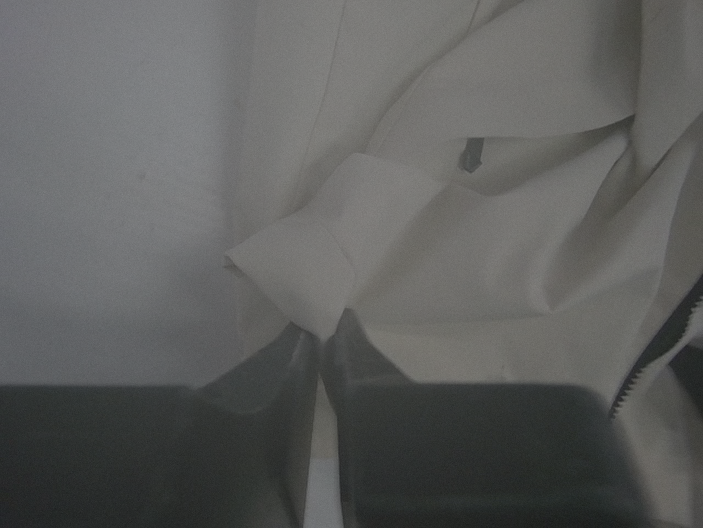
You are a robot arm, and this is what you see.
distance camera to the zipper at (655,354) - 23.5 centimetres
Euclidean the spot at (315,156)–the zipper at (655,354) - 21.8 centimetres
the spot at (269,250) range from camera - 12.7 centimetres
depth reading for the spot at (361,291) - 16.0 centimetres
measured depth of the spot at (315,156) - 15.2 centimetres
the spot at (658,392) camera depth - 26.3 centimetres
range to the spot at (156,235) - 14.4 centimetres
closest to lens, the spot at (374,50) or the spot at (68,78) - the spot at (68,78)
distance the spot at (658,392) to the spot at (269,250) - 26.8 centimetres
